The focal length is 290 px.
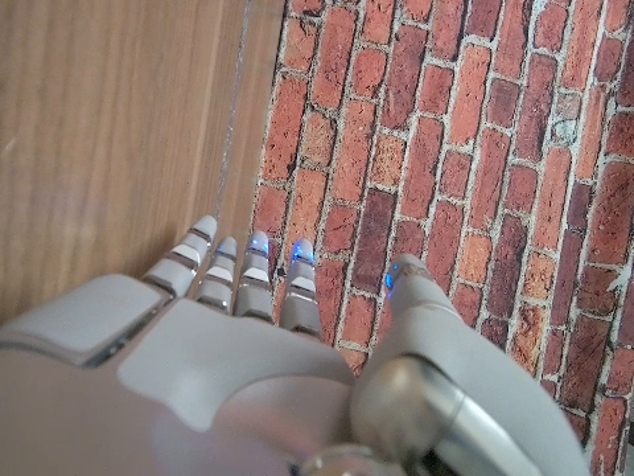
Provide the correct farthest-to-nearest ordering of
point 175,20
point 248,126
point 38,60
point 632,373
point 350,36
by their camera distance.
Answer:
point 632,373 → point 350,36 → point 248,126 → point 175,20 → point 38,60

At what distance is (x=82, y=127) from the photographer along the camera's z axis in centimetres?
9.7

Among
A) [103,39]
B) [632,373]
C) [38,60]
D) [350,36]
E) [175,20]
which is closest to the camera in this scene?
[38,60]

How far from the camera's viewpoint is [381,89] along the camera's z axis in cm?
58.7

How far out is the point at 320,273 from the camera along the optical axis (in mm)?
571

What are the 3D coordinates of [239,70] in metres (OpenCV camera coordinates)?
(-0.081, -0.159, 0.301)

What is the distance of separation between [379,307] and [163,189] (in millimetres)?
493

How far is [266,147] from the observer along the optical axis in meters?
0.557

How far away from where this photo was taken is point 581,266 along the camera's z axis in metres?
0.665

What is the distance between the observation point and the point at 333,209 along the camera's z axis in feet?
1.884

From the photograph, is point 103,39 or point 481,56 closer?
point 103,39

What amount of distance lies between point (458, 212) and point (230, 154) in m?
0.470

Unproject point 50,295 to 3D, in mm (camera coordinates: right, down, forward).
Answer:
(-93, 19, 92)

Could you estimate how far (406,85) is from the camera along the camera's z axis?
0.594 meters

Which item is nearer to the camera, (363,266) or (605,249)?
(363,266)

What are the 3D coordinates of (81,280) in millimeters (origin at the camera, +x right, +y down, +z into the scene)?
(-94, 16, 107)

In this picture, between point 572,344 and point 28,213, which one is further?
point 572,344

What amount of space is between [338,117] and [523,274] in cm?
46.4

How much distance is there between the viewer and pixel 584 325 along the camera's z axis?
0.655m

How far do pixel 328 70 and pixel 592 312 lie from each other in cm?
69.1

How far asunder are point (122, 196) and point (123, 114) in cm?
3.3

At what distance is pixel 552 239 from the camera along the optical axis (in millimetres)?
640

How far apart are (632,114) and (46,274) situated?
3.080 ft
